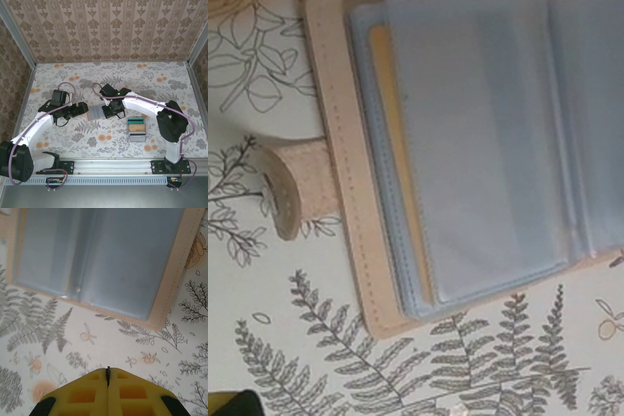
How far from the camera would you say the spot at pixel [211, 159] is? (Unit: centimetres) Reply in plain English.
It's roughly 17.5 cm from the lens.
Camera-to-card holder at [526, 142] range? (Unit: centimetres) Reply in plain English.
It's 20.5 cm away.
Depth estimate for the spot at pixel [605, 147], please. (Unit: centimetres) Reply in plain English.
Roughly 21.8 cm.
